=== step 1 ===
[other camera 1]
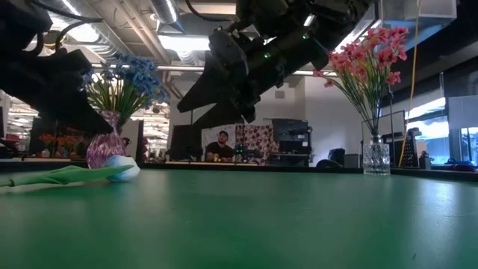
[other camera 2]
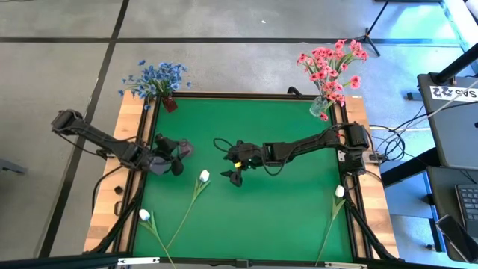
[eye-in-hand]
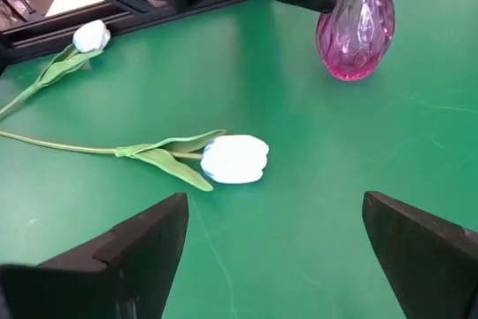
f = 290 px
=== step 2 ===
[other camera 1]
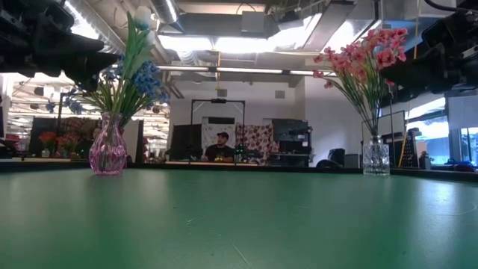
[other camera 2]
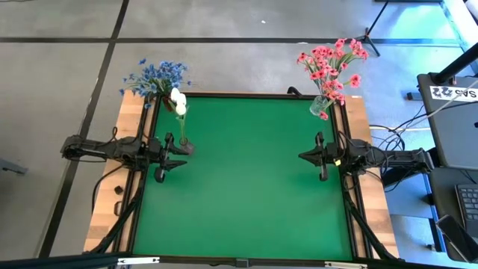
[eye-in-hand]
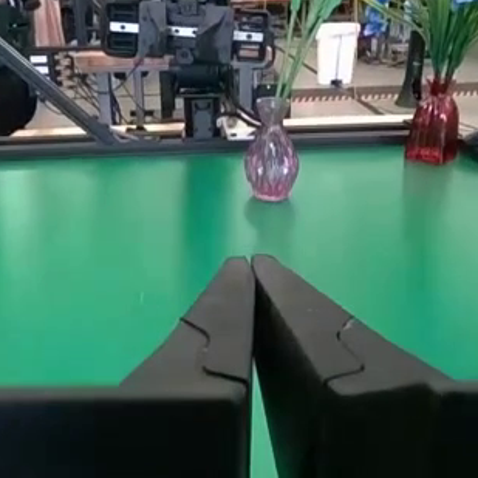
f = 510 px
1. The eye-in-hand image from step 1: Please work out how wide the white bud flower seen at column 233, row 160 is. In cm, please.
4.9 centimetres
